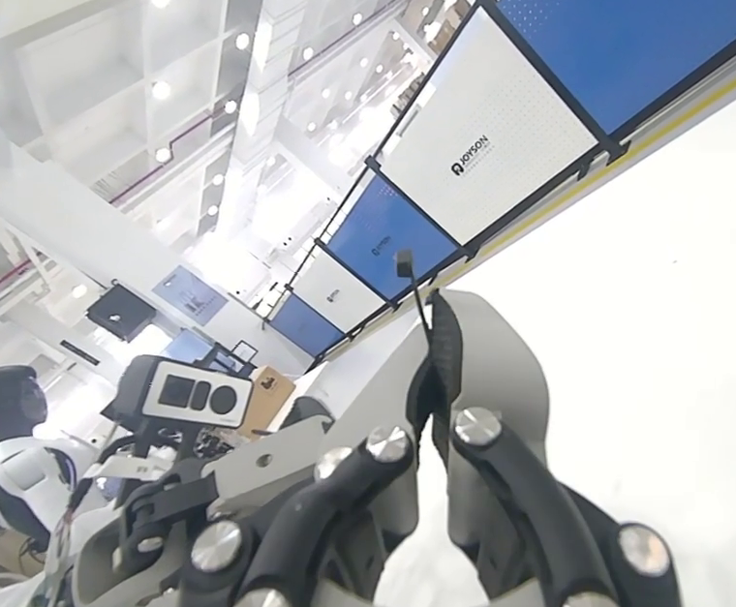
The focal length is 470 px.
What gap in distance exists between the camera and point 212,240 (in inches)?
284.78

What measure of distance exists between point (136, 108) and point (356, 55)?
343.6 centimetres

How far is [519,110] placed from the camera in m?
2.384

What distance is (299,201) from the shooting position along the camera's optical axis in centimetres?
741.6

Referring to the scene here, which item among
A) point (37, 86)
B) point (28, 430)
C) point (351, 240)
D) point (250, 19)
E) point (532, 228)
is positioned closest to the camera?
point (28, 430)

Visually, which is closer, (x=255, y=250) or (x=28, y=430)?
(x=28, y=430)

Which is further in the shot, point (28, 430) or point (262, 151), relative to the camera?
point (262, 151)

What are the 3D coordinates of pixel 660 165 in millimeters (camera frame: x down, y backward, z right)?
(-139, -397, 295)

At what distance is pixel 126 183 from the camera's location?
7275 millimetres

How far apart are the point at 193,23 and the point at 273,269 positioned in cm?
350.4

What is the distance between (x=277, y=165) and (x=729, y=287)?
25.233ft

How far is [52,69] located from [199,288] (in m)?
3.259

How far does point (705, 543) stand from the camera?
0.147 meters

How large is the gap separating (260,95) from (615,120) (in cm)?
635.1

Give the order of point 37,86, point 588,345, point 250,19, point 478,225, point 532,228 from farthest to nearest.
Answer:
1. point 250,19
2. point 37,86
3. point 478,225
4. point 532,228
5. point 588,345

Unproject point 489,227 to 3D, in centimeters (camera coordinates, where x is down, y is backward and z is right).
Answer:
(-54.6, -307.9, 92.6)

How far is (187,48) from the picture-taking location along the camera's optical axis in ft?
22.829

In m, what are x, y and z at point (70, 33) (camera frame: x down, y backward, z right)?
(-3.131, -5.948, -3.357)

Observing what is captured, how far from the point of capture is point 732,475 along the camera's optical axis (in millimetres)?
155

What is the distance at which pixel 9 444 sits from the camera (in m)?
1.523

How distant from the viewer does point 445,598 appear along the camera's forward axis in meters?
0.253

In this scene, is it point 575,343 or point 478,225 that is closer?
point 575,343

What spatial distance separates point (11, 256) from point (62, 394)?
6.605 feet
